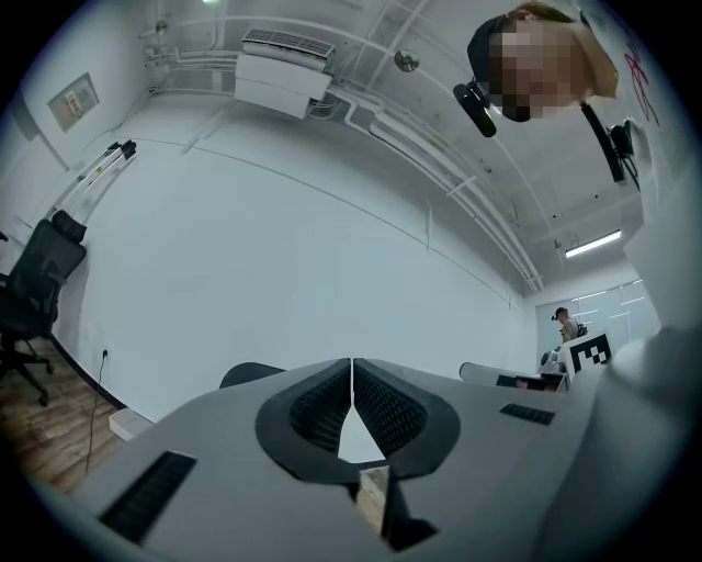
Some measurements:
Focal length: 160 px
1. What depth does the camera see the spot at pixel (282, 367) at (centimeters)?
I'd estimate 89.5 cm.
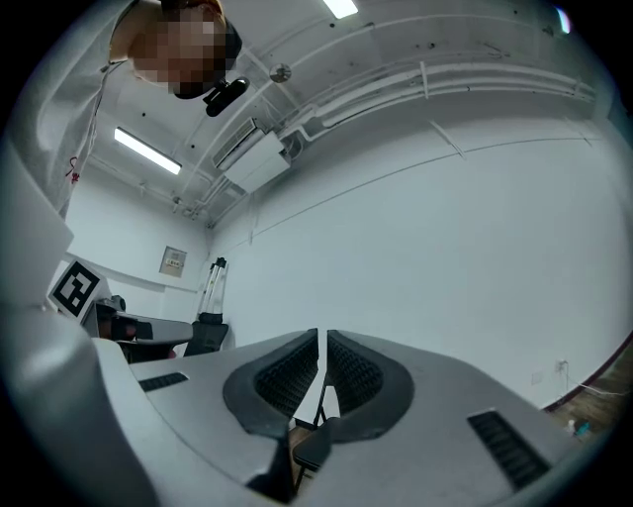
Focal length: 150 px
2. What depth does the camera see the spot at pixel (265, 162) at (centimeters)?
I'd estimate 173.6 cm.
